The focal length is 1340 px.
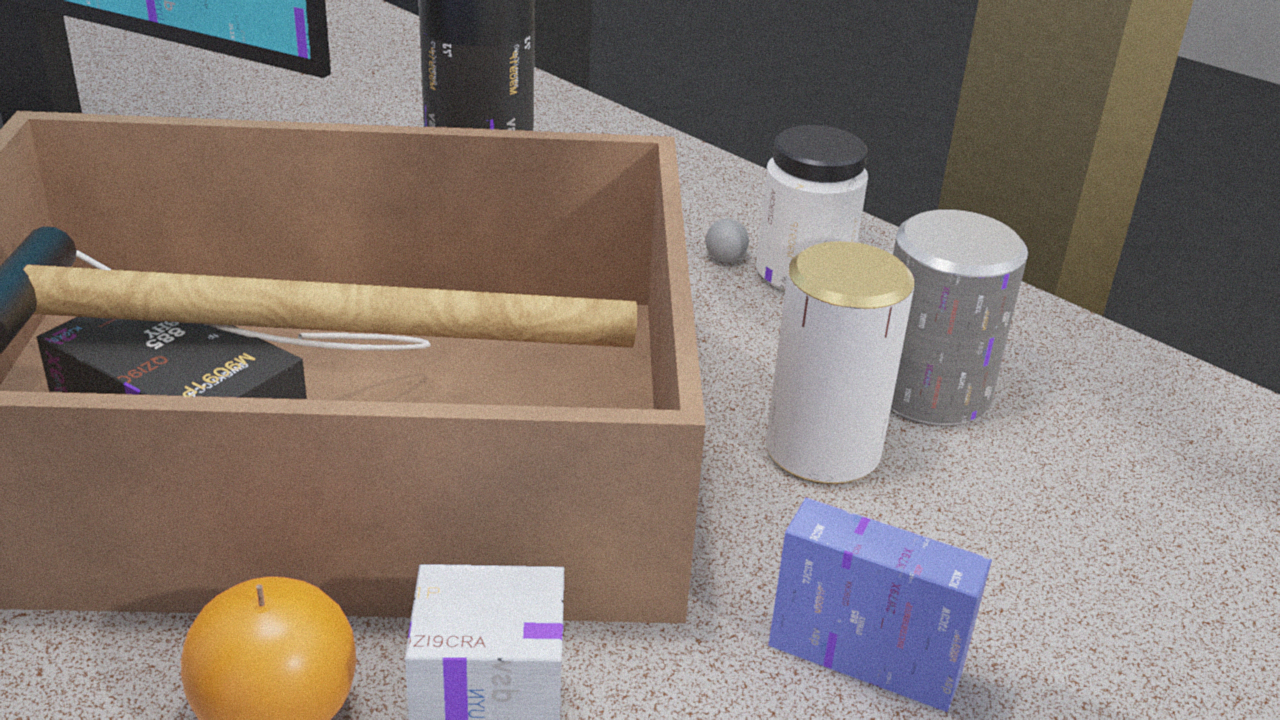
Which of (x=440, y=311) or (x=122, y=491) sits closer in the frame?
(x=122, y=491)

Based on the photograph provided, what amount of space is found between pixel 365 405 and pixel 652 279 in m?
0.299

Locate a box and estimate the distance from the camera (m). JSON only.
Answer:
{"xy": [485, 643], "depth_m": 0.541}

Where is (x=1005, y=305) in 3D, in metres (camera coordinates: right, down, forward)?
(0.206, -0.031, 0.756)

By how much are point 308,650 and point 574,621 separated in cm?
14.5

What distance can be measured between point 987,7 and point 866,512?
1.284m

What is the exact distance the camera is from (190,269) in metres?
0.866

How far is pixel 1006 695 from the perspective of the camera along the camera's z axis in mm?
623

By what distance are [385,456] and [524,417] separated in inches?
2.55

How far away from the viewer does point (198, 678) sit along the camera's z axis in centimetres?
54.3

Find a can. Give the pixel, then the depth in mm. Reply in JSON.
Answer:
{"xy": [837, 360], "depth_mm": 696}

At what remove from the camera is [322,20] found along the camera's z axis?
2.685 ft

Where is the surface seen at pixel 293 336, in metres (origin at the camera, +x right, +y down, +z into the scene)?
(-0.216, -0.015, 0.836)

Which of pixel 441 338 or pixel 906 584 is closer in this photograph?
pixel 906 584

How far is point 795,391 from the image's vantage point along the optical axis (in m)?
0.719

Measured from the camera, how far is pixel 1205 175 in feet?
8.785

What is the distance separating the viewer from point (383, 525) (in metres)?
0.611

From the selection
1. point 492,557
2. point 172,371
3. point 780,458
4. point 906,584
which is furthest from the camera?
point 780,458

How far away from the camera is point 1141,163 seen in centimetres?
195.2
